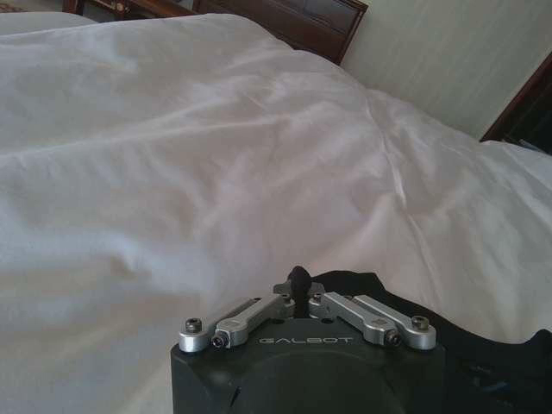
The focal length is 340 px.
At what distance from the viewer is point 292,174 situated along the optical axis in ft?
1.197

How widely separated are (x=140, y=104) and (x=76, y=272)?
0.235 meters

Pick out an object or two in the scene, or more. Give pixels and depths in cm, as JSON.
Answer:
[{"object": "black cloth", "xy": [466, 357], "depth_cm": 24.2}]

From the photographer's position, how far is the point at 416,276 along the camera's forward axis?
0.299 m

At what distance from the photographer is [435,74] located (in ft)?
9.687

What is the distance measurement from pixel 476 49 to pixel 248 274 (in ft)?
11.143

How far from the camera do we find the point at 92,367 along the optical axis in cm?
14.6

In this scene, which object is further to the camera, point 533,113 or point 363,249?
point 533,113

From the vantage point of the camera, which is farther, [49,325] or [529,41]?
[529,41]

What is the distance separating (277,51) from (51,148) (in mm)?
789

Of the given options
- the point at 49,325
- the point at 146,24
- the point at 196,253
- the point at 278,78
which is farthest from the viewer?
the point at 278,78

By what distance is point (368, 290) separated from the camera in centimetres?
25.3

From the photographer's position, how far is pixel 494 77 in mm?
2920

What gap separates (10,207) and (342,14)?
8.724 feet

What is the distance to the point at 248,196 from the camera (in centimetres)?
29.7

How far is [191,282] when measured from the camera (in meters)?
0.205

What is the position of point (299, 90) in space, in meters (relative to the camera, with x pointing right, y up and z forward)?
(0.044, 0.242, 0.676)

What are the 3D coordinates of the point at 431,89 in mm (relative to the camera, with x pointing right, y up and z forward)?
(1374, 1093, 3017)
